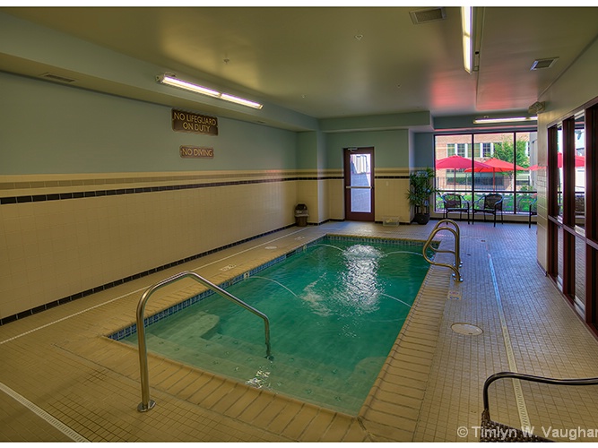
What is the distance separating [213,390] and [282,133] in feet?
25.2

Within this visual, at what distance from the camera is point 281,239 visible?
849 centimetres

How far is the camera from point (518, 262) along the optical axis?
243 inches

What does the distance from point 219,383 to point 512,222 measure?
9702 mm

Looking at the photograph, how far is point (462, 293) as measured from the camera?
476cm

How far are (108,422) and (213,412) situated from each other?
631 mm

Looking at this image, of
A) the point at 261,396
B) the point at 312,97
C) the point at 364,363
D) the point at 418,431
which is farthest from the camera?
the point at 312,97

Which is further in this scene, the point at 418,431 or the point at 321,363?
the point at 321,363

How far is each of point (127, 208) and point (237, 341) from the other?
8.84 ft

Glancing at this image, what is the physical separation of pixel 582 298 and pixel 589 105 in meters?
1.97

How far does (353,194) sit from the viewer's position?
11123 mm

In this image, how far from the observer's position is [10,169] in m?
4.10

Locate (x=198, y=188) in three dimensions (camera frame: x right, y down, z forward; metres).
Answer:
(-1.73, -0.61, 6.88)

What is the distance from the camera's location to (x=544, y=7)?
3.00m

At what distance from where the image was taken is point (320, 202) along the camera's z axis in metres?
10.6

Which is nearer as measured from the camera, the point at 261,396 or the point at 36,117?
the point at 261,396

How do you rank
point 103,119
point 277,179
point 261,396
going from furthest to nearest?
point 277,179
point 103,119
point 261,396

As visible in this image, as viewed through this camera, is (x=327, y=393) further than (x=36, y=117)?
No

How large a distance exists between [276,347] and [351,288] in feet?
6.48

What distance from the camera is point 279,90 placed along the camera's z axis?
21.9 feet

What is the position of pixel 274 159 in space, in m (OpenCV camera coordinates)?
(-0.57, -1.52, 9.36)

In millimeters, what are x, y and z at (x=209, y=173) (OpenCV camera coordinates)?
(-1601, -905, 7144)

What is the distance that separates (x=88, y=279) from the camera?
4967mm
